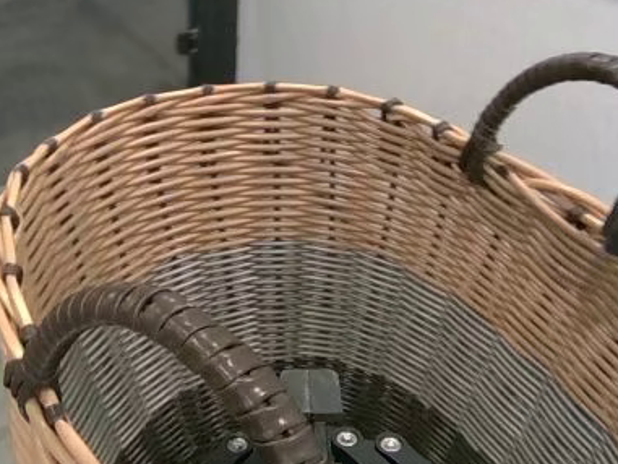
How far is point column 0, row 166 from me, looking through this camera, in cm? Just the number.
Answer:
184.6
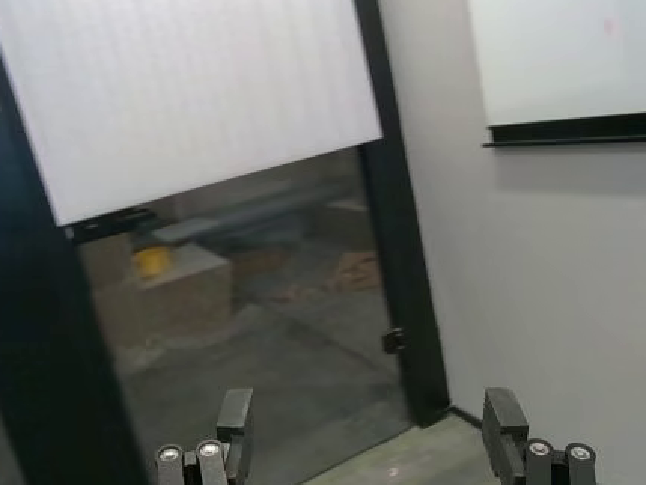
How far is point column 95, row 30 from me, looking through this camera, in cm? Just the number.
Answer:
146.1
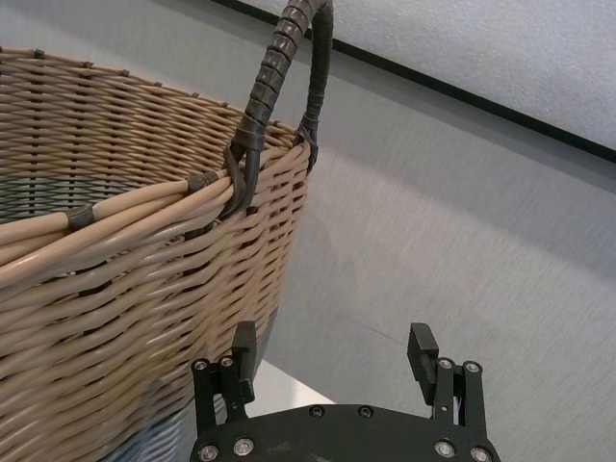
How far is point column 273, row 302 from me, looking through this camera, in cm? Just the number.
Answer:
29.1
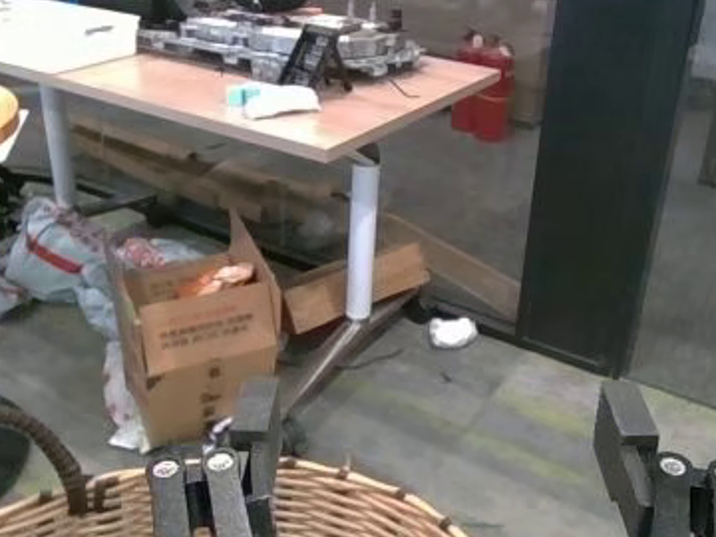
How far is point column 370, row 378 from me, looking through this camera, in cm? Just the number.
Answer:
193.3
